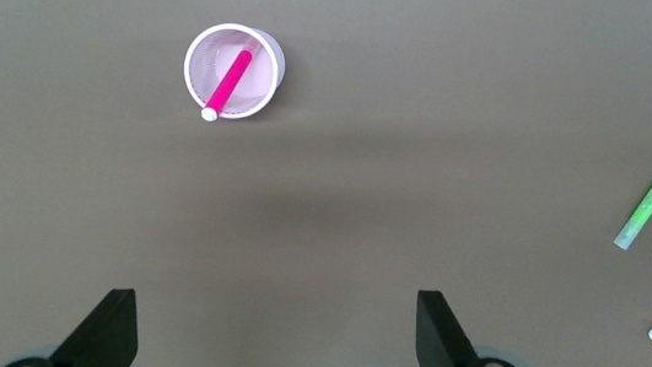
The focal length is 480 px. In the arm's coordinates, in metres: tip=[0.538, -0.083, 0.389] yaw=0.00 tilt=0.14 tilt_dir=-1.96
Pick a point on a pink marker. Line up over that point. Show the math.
Pink marker: pixel (226, 86)
Spot straight below the gripper: (317, 101)
Offset right in the picture ≈ -0.086 m
Offset up in the picture ≈ 0.031 m
Picture right, in the arm's axes = (cos(yaw), sin(yaw)) = (cos(0.00), sin(0.00)) = (1.000, 0.000)
Picture up, in the arm's axes = (-sin(yaw), cos(yaw)) = (0.000, 1.000)
Move = offset right × picture right + offset up × picture up = -0.086 × (1.000, 0.000) + 0.031 × (0.000, 1.000) = (-0.086, 0.031) m
Target = tip + move = (0.538, -0.083) + (-0.086, 0.031) = (0.452, -0.052) m
Length of the move = √((-0.086)² + 0.031²) = 0.091 m
Lined up already (within 0.02 m)? 0.091 ≥ 0.02, so no
